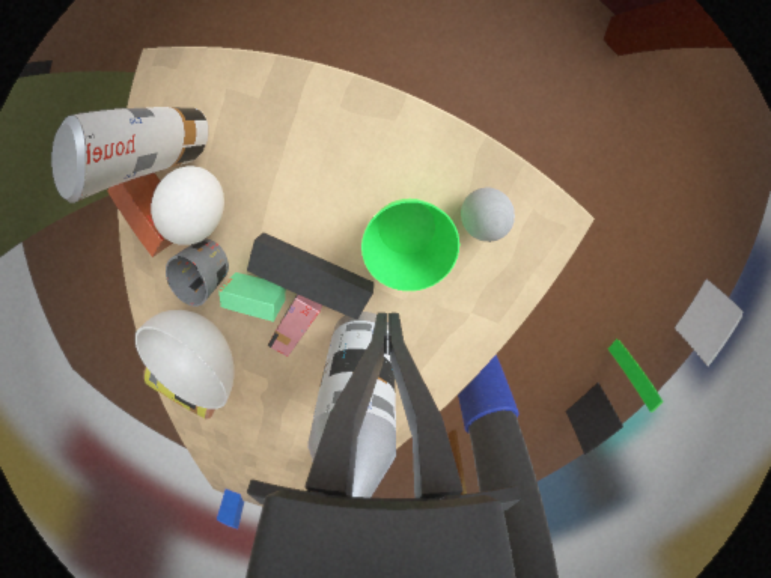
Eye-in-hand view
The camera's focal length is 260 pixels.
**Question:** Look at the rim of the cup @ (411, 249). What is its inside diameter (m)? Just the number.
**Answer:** 0.064

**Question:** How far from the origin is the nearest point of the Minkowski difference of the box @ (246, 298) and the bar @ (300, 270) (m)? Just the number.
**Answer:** 0.009

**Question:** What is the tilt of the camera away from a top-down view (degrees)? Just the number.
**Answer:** 31

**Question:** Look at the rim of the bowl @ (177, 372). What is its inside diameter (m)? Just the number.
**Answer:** 0.130

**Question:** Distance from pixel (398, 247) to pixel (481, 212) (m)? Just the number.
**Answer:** 0.076

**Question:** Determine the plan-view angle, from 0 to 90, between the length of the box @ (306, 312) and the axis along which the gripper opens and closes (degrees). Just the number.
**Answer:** 54

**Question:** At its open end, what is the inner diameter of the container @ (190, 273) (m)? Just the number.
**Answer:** 0.050

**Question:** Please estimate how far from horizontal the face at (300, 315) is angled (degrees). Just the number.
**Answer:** 0

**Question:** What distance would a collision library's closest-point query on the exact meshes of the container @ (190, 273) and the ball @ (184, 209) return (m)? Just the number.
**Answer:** 0.010

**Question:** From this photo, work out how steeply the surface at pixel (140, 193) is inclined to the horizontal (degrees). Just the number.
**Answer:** 89

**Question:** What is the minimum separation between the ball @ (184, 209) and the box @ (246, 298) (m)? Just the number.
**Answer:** 0.049

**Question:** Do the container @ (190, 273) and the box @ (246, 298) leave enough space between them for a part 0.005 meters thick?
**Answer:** Yes

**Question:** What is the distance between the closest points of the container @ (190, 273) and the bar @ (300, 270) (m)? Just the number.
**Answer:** 0.032

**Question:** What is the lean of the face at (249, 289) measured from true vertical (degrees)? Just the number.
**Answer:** 1

